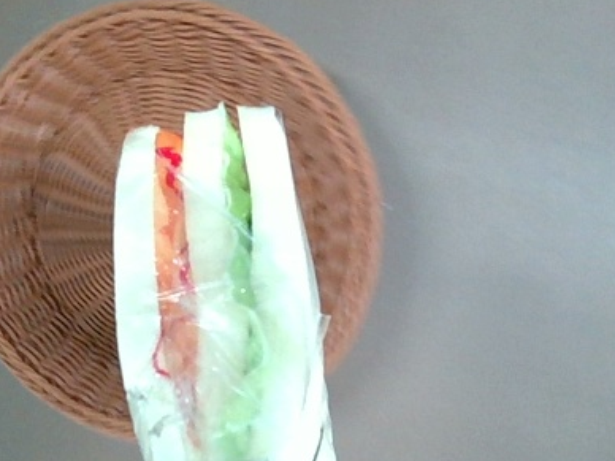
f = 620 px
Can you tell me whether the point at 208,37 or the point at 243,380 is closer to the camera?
the point at 243,380
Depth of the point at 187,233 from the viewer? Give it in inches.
6.4 inches
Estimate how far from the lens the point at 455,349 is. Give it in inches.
17.4 inches
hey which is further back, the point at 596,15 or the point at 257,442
the point at 596,15
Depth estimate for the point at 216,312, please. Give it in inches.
5.8 inches
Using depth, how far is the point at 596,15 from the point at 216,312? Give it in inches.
14.9 inches
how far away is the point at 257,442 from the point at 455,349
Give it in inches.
13.2 inches
